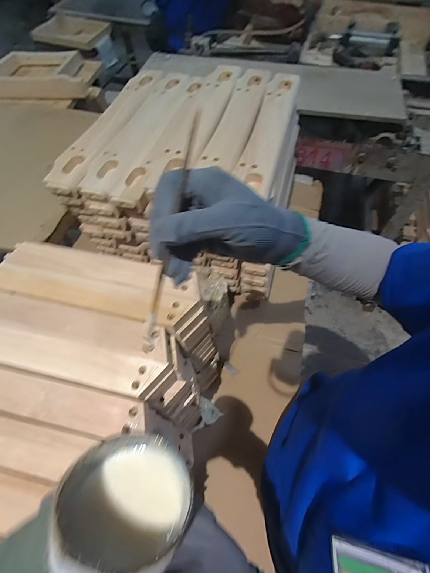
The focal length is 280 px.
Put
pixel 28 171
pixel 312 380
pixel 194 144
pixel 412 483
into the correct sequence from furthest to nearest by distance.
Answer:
pixel 28 171 → pixel 194 144 → pixel 312 380 → pixel 412 483

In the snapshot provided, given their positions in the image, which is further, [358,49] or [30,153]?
[358,49]

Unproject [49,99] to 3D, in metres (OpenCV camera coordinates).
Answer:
(-0.699, -0.792, 1.326)

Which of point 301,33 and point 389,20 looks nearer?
point 301,33

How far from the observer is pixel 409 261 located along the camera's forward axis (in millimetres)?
305

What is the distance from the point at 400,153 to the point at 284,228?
3.046 feet

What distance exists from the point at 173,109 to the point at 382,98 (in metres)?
0.774

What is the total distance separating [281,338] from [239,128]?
508mm

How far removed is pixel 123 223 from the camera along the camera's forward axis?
611 mm

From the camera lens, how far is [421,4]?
4.950 feet

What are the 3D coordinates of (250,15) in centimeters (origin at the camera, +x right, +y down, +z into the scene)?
(19.3, -137.5, 152.4)

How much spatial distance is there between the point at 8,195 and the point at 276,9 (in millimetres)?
1482

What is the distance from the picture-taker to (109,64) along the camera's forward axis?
226.4 centimetres

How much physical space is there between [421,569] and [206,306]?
50.6 centimetres

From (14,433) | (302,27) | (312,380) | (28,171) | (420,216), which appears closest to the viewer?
(14,433)

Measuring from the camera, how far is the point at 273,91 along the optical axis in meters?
0.675

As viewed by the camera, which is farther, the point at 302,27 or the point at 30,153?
the point at 302,27

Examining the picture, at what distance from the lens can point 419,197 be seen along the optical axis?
1.014 metres

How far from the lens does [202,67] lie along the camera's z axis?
3.561 feet

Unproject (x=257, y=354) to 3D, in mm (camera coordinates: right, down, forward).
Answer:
(109, 173, 667)

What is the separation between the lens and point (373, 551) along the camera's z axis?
0.166 metres

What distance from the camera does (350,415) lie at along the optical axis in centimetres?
24.6
